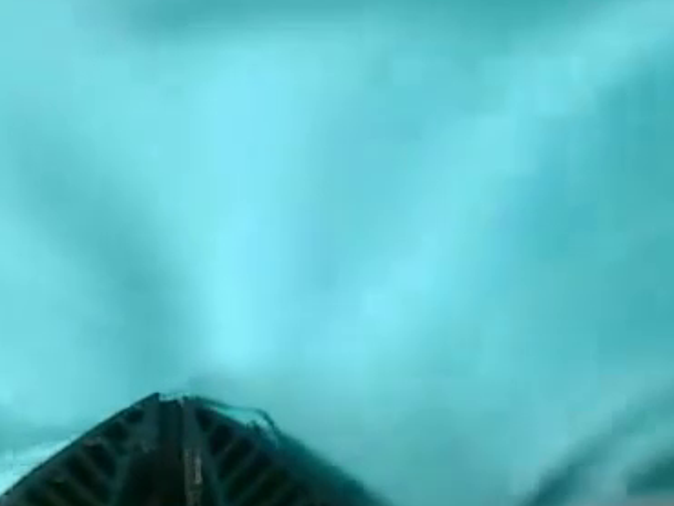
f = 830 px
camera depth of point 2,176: 12.1 centimeters
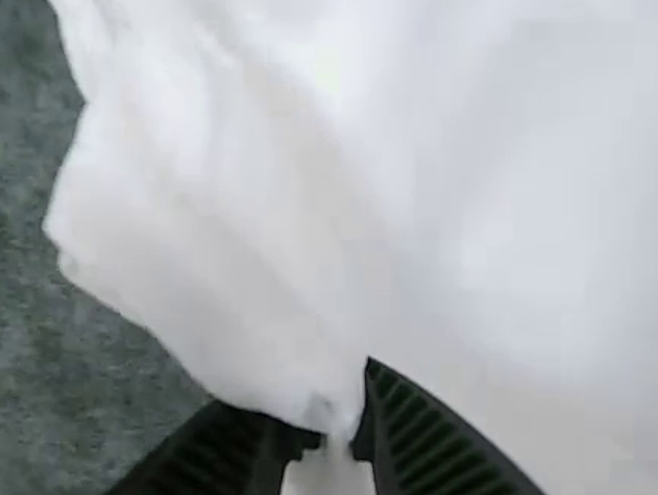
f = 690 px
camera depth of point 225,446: 10.4 centimeters
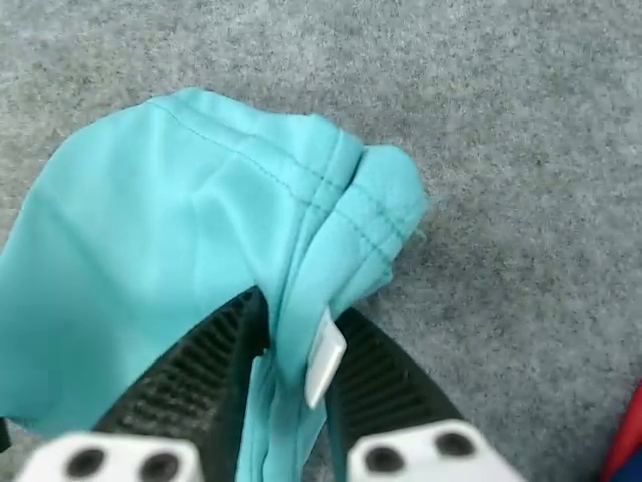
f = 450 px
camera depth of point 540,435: 17.9 centimeters
